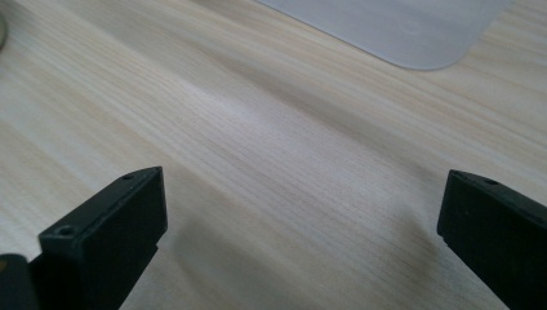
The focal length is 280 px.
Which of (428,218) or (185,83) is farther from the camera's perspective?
(185,83)

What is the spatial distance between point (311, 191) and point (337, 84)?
0.053 meters

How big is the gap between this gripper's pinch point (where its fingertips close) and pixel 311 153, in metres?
0.010

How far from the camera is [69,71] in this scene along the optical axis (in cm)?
13.2

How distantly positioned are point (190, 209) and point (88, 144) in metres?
0.053

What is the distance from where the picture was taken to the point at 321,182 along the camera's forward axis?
0.356 ft

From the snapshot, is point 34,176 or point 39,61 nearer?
point 34,176

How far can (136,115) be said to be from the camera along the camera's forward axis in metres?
0.121

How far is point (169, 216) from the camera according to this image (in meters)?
0.103

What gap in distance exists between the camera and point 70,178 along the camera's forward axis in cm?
10.9

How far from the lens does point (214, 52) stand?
0.137 meters

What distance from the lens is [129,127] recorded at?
0.119 metres

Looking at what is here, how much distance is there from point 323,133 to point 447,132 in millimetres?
53

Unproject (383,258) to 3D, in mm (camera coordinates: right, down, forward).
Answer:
(38, 36, 97)

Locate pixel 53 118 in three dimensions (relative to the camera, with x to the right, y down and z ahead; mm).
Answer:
(-95, -16, 121)

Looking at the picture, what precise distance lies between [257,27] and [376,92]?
0.224 ft

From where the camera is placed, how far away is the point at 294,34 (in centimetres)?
14.2

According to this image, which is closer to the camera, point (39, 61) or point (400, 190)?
point (400, 190)

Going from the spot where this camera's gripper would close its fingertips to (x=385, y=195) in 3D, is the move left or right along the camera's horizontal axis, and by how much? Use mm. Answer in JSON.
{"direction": "right", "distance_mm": 34}

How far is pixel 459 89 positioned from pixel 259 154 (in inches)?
3.80

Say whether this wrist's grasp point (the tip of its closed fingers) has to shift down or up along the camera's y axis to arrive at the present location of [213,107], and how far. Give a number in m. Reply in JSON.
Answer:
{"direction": "up", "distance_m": 0.027}

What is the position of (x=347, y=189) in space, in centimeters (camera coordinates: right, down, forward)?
(2.9, 1.3, 10.7)

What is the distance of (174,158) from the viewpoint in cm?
11.3

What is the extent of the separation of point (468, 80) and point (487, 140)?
3.1 cm

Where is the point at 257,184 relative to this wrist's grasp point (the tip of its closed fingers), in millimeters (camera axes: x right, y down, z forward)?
(-15, 5, -4)
